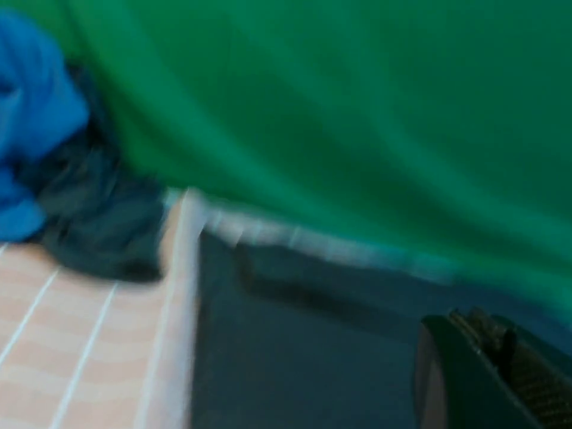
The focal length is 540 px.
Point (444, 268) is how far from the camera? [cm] 73.0 centimetres
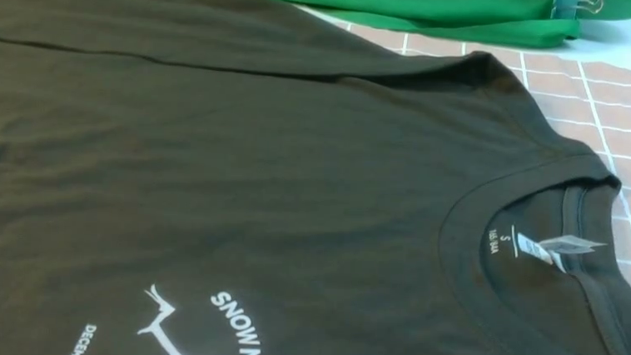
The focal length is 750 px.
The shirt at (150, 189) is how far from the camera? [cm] 40.7 centimetres
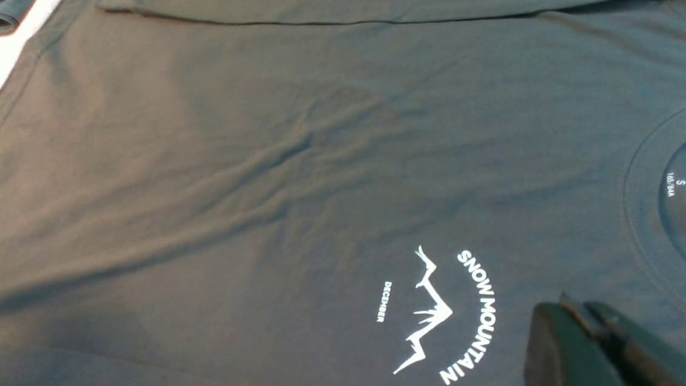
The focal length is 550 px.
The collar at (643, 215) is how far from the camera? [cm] 35.8 centimetres
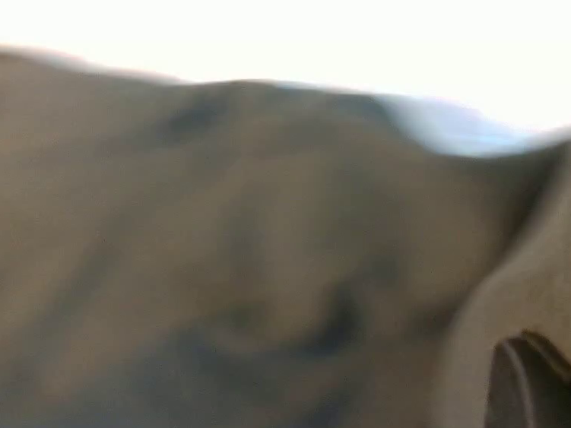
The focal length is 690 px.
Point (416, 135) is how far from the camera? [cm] 31.6 centimetres
